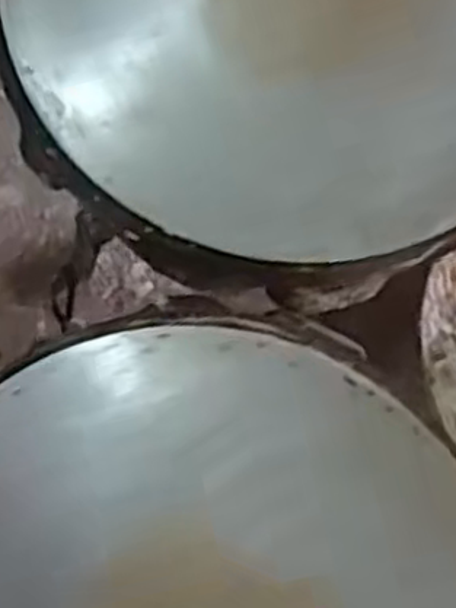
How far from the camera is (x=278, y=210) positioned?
2.076 ft

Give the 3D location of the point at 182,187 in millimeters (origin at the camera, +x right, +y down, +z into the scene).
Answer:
(-29, -75, 630)

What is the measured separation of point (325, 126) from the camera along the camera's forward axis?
64.8 centimetres

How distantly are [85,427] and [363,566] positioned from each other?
179mm

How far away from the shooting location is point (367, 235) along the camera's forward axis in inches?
24.84

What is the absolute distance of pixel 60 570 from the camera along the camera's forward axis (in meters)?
0.60

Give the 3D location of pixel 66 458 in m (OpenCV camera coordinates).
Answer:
(-0.099, 0.094, 0.606)

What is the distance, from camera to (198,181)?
0.63 meters

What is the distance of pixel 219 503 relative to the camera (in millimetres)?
604

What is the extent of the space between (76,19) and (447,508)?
380 mm

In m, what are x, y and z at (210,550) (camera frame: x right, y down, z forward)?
(-0.012, 0.143, 0.600)

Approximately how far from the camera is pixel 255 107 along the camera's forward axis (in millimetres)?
649

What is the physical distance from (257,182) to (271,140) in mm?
32

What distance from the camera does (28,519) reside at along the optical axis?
602 millimetres

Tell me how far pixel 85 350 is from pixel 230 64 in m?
0.21

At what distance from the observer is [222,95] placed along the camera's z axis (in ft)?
2.12

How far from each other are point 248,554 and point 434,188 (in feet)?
0.83

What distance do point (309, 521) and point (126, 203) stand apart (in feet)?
0.73
